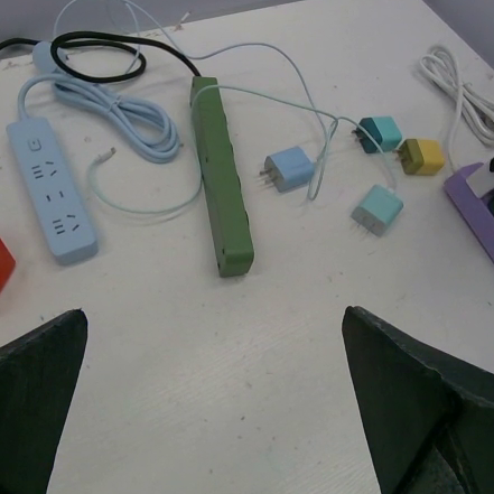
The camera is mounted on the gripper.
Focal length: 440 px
Operator: In this image, is the light blue plug located at (381, 205) less than 0.9 metres from the tips of the fingers? Reply YES or NO.
Robot: YES
